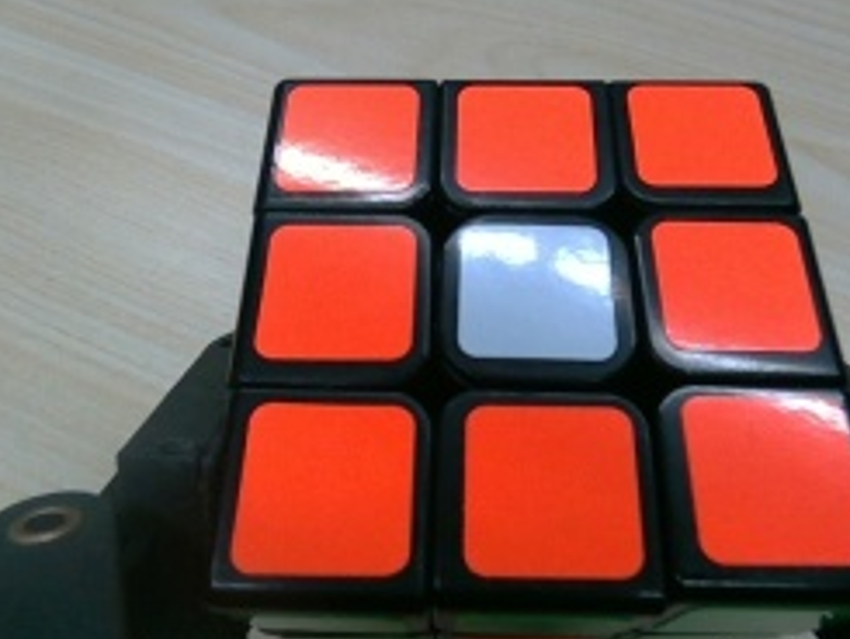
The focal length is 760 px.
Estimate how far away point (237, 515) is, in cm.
6.2
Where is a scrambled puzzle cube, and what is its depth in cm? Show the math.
Location: (542, 456)
Endpoints: (234, 361), (841, 372)
Span in the image = √((841 - 234)² + (372 - 361)²) = 607 px
Real span ≈ 5.5 cm
Distance = focal length × real span / span in the image = 760 × 5.5 / 607 = 6.9 cm
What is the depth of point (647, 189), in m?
0.078
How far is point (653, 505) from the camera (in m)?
0.061
